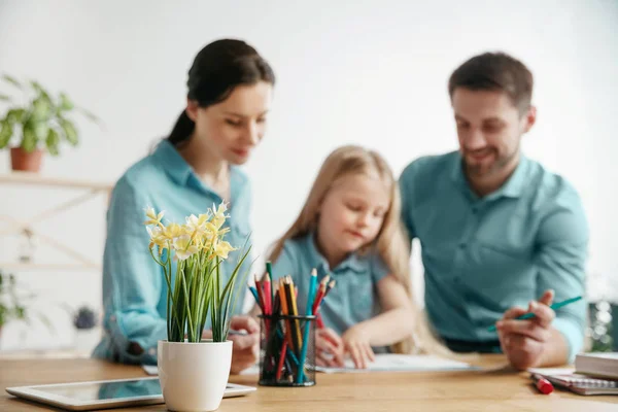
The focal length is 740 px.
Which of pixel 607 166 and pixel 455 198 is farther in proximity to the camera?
pixel 607 166

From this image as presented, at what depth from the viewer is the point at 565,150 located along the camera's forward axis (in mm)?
3430

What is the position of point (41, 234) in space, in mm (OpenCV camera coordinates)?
(-1185, 126, 3301)

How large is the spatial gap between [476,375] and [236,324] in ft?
1.38

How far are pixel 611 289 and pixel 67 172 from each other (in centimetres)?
256

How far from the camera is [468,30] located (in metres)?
3.31

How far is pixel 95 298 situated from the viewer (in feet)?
11.1

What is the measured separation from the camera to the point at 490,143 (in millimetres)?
1830

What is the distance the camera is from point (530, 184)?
185 cm

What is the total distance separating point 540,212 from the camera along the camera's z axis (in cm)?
180

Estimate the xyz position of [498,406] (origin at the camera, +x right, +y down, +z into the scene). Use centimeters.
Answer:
(24, 26, 95)

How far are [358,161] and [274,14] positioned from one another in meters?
1.67

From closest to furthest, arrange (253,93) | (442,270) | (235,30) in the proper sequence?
(253,93) < (442,270) < (235,30)

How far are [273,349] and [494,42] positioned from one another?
2.60 metres

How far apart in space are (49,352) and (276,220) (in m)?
1.30

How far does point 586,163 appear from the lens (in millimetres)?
3496

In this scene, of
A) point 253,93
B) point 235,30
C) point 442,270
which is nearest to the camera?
point 253,93

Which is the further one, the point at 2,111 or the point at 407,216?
the point at 2,111

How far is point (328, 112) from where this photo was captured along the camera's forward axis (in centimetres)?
306

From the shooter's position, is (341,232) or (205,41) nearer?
(341,232)

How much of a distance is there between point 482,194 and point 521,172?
11 centimetres

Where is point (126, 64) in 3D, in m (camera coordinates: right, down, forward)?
(-0.83, -0.64, 3.36)

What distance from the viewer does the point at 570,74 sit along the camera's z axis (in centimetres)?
351
